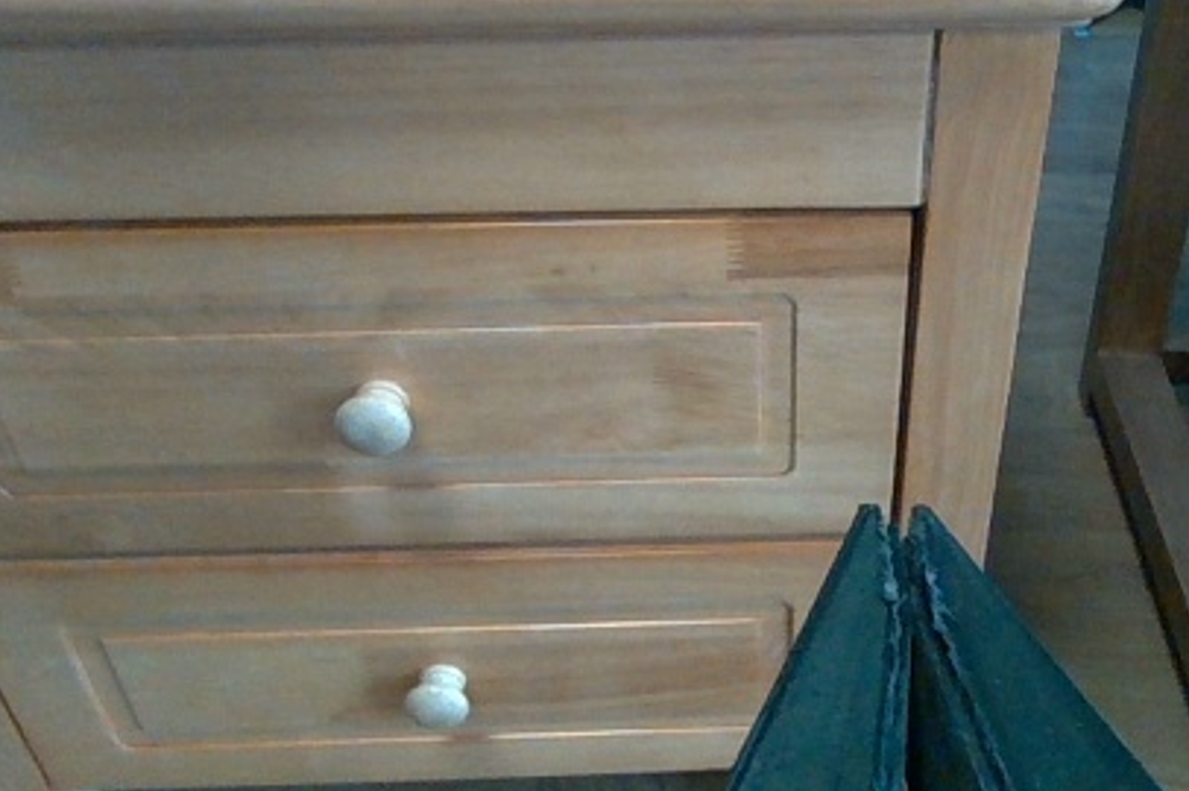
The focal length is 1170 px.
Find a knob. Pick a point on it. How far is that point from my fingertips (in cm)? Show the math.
Where the fingertips would meet: at (864, 533), depth: about 10.0 cm
Knob: at (376, 417), depth: about 39.4 cm
Forward = object depth - fingertip depth = 39.4 - 10.0 = 29.4 cm
Right of the fingertips: about -14.2 cm
Down from the fingertips: about 2.7 cm
Distance = sqrt(forward^2 + right^2 + down^2) = sqrt(29.4^2 + (-14.2)^2 + 2.7^2) = 32.8 cm
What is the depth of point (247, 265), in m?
0.379
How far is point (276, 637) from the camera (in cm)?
47.3
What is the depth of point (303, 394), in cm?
40.8
